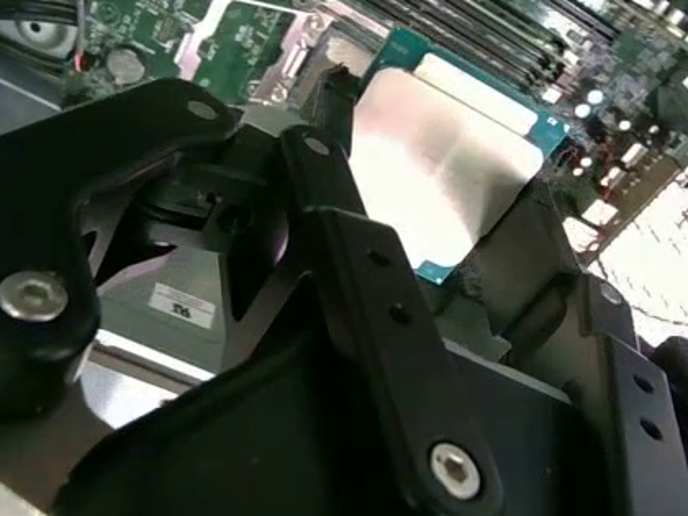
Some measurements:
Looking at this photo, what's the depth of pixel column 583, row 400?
9.8 cm, roughly.
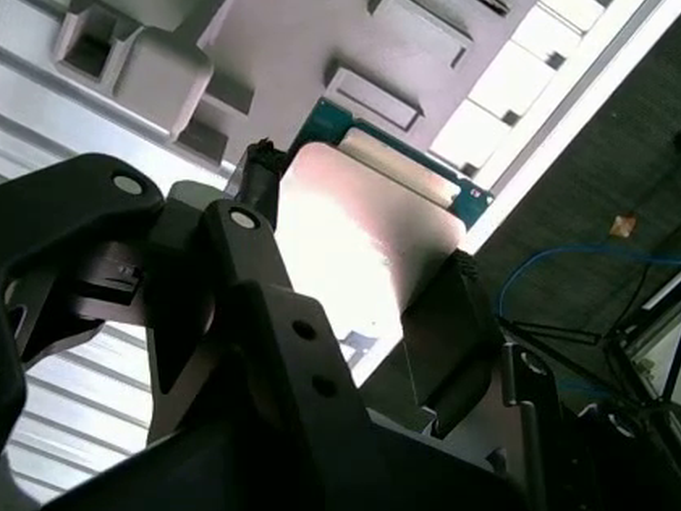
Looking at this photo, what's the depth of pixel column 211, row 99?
35.5 cm, roughly.
